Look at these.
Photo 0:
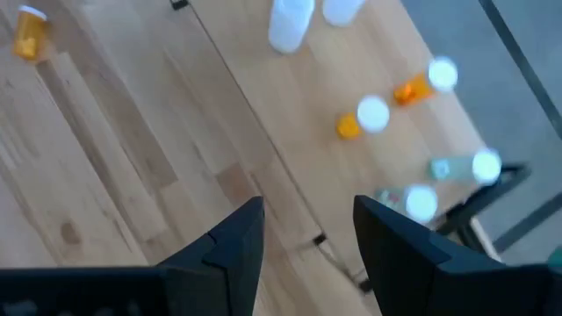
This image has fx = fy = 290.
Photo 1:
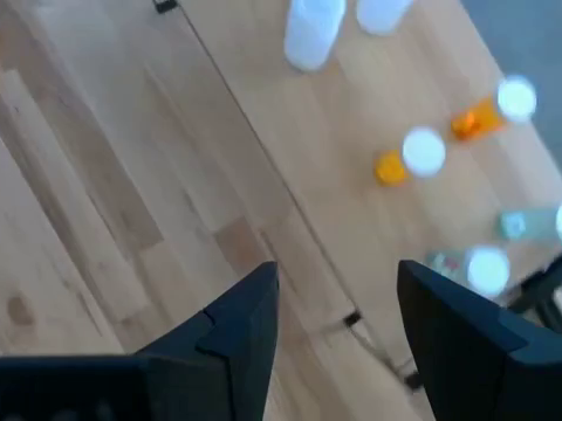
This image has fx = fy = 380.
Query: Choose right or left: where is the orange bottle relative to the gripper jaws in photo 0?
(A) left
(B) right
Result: B
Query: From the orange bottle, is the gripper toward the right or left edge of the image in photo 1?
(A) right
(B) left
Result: B
